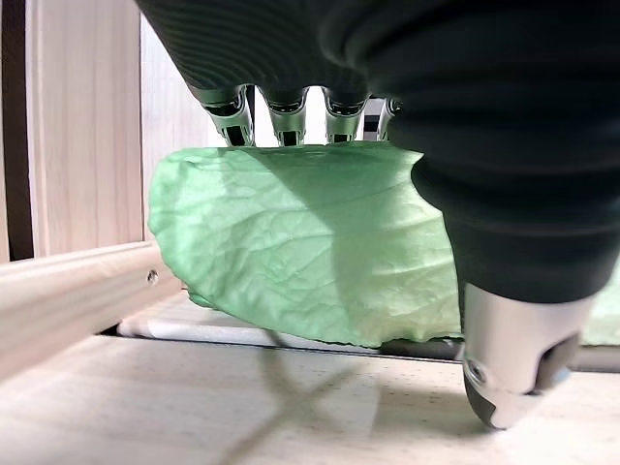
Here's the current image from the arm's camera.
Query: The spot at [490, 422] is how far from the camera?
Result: ~7.7 centimeters
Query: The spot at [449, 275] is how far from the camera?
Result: ~9.6 centimeters
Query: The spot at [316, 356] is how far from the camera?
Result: ~11.4 centimeters
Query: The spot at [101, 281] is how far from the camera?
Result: ~13.1 centimeters
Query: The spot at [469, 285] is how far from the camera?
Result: ~6.6 centimeters
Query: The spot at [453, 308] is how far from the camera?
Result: ~10.0 centimeters
